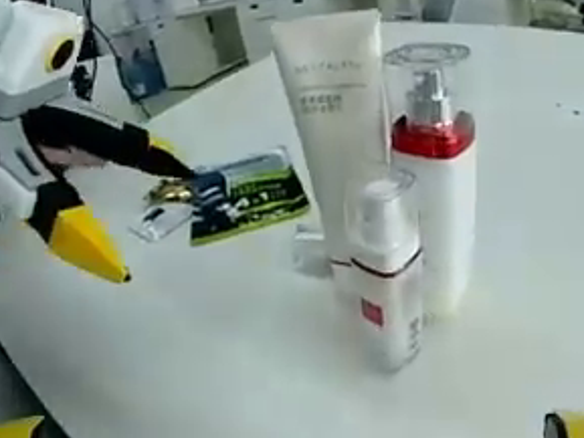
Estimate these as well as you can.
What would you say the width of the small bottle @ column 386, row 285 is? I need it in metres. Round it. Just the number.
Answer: 0.04
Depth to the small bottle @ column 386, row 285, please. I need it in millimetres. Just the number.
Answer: 195
